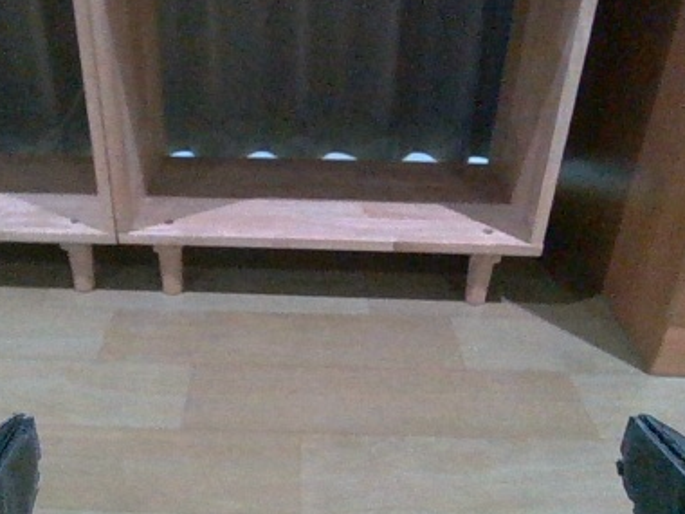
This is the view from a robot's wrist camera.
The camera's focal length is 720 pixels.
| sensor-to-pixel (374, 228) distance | 107.6 centimeters |
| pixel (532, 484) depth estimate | 80.3 centimeters |
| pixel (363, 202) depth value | 113.5 centimeters |
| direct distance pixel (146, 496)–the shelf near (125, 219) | 44.1 centimeters |
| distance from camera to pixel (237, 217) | 108.4 centimeters |
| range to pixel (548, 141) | 99.9 centimeters |
